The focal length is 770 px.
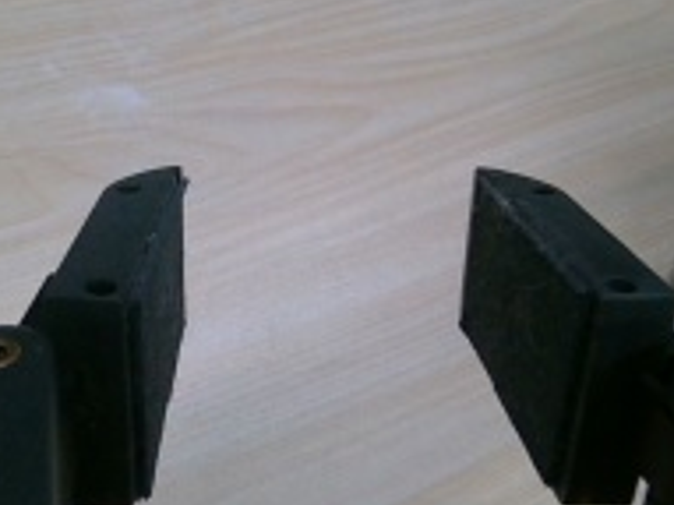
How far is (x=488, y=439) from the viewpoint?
0.740 feet

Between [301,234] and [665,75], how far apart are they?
20.3 cm

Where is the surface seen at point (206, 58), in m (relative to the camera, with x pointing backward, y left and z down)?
(-0.296, 0.052, -0.076)

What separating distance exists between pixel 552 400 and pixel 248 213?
17.6cm

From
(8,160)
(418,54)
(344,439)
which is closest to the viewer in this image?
(344,439)

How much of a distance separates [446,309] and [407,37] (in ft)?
0.452

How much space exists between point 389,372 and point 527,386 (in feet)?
0.448

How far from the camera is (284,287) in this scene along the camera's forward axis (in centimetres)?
24.1

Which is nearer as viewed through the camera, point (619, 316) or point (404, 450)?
point (619, 316)

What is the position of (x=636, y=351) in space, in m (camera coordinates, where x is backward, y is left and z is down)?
(-0.083, -0.031, 0.010)

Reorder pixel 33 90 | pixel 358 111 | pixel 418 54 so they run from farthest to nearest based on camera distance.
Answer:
pixel 418 54 > pixel 358 111 > pixel 33 90

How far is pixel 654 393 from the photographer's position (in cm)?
8.1

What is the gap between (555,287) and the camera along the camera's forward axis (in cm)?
8.8

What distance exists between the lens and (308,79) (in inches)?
11.87

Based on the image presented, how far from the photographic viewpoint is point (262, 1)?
1.066ft

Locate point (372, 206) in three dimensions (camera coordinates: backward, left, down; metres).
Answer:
(-0.269, -0.012, -0.016)

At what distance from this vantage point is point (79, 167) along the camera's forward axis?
250 millimetres

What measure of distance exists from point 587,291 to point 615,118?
269 mm

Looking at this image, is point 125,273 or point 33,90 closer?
point 125,273

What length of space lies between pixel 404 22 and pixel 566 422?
277 millimetres

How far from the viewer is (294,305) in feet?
0.779

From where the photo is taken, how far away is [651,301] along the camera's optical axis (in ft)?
0.267

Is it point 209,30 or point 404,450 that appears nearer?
point 404,450
